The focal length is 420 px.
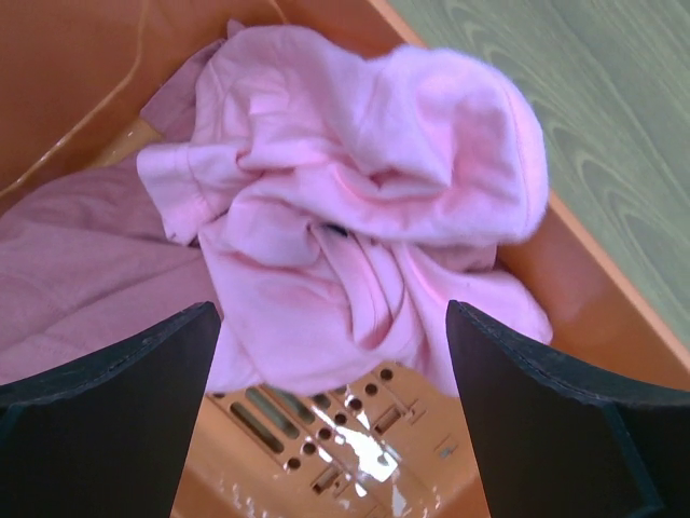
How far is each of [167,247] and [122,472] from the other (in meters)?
0.151

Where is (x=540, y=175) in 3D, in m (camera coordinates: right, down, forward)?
(0.068, -0.032, 0.149)

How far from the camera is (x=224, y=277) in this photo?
8.44 inches

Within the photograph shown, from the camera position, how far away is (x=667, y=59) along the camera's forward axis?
336mm

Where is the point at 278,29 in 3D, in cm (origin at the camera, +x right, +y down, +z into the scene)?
(-3.4, -11.4, 20.3)

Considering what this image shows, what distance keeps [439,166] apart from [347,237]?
7.1cm

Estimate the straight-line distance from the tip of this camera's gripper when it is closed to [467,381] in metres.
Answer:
0.051

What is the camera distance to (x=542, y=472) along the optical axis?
0.262ft

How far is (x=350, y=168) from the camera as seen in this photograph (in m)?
0.186

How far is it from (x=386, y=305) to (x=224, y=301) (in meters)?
0.083

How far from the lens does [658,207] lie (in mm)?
343

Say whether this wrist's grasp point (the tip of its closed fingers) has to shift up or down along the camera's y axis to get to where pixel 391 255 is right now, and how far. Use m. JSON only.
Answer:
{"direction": "up", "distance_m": 0.021}

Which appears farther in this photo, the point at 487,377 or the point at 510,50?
the point at 510,50

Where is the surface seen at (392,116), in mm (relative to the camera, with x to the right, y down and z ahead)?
(15, -50, 141)

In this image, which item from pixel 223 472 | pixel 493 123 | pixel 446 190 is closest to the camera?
pixel 493 123

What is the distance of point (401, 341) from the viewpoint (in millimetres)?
223

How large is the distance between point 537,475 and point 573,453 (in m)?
0.017

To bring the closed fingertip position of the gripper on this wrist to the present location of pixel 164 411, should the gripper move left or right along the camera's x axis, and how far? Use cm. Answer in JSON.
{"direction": "left", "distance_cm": 4.2}

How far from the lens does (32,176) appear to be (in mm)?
250

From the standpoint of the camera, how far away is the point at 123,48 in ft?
0.729

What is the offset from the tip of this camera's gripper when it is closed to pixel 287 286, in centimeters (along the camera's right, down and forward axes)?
(-2.5, -0.5, 6.8)

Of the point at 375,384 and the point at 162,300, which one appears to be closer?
the point at 162,300

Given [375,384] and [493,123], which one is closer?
[493,123]

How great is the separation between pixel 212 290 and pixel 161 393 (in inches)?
4.58

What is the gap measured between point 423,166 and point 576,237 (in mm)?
68

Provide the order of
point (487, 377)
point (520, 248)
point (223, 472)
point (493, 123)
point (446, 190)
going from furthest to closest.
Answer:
point (223, 472)
point (520, 248)
point (446, 190)
point (493, 123)
point (487, 377)

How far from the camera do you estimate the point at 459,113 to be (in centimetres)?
14.7
